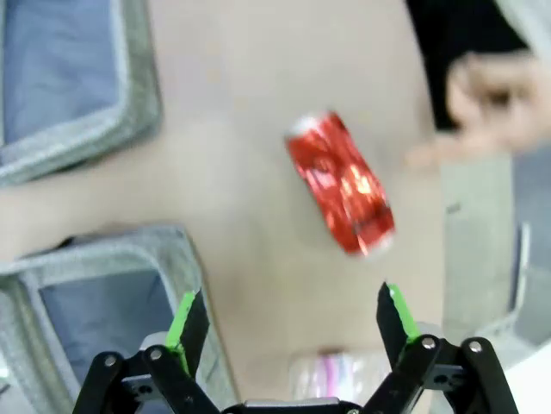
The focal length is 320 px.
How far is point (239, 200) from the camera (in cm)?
29.3
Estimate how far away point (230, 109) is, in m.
0.28
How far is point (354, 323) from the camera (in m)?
0.32
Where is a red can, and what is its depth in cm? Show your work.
Location: (349, 193)
Edges: (315, 198), (369, 168)
Size in pixels = sqrt((369 - 315)**2 + (198 - 168)**2) = 62 px
True size ~ 5.5 cm
Depth = focal length * true size / size in pixels = 320 * 5.5 / 62 = 28.4 cm
